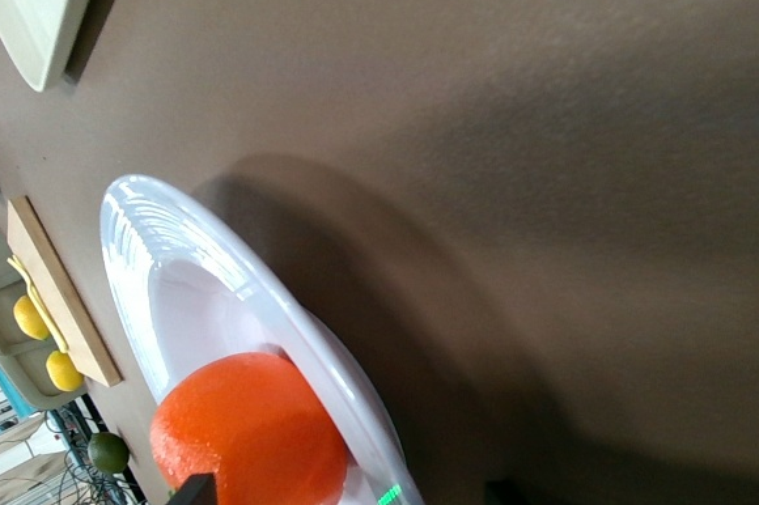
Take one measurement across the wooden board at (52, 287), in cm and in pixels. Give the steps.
Real size ≈ 24.7 cm
Endpoints: (9, 204), (104, 384)
Size in pixels = √((104 − 9)² + (384 − 204)²) = 204 px
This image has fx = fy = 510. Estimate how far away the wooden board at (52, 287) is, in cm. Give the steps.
Depth = focal length × real size ÷ size in pixels = 510 × 24.7 ÷ 204 = 61.8 cm
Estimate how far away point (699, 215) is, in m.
0.08
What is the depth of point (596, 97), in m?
0.09
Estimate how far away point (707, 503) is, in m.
0.10
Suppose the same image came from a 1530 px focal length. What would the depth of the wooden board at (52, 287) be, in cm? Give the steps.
Depth = focal length × real size ÷ size in pixels = 1530 × 24.7 ÷ 204 = 185.2 cm
